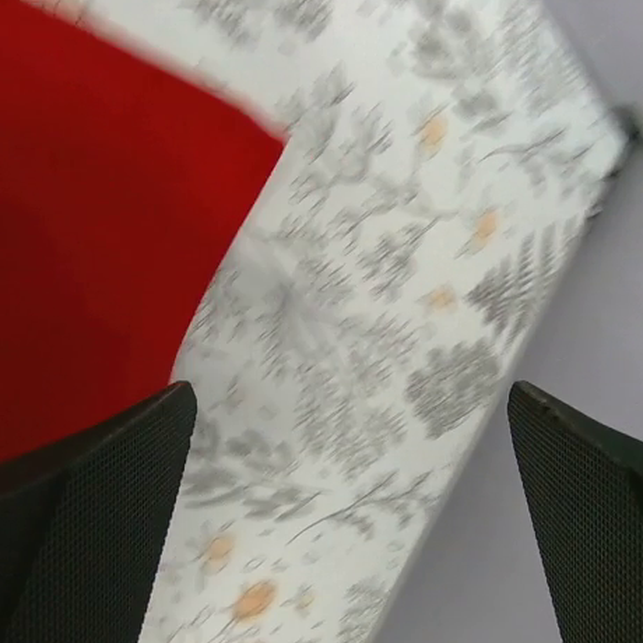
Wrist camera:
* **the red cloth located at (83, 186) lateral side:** Left
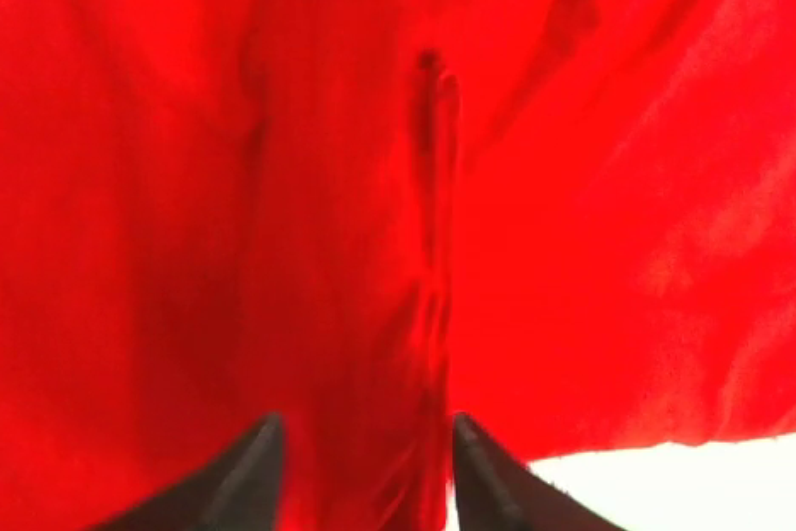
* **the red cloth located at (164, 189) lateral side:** Left
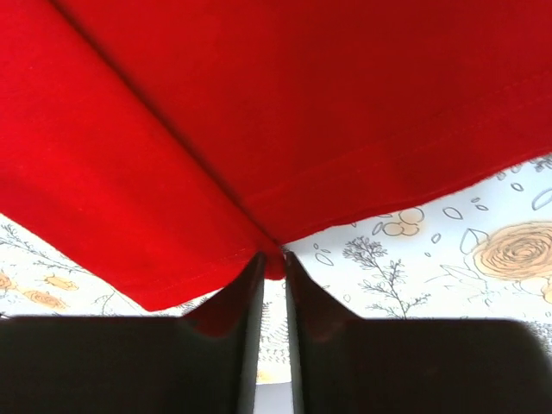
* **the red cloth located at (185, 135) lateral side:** Left
